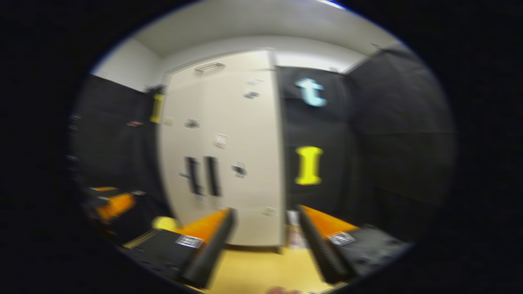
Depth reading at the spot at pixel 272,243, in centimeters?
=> 43.6 cm.
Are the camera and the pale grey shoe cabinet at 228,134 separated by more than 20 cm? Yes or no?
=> Yes.
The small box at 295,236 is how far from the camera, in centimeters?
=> 48.6 cm.
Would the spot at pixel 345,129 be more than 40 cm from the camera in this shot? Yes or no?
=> Yes.
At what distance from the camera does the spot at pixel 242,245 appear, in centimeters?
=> 43.7 cm.
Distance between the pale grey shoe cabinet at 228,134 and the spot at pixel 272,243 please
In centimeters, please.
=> 55.2 cm.
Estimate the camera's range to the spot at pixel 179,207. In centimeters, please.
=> 44.8 cm.
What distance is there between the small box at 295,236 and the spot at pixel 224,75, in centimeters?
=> 84.9 cm.
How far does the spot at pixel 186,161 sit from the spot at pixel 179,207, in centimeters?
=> 26.0 cm.
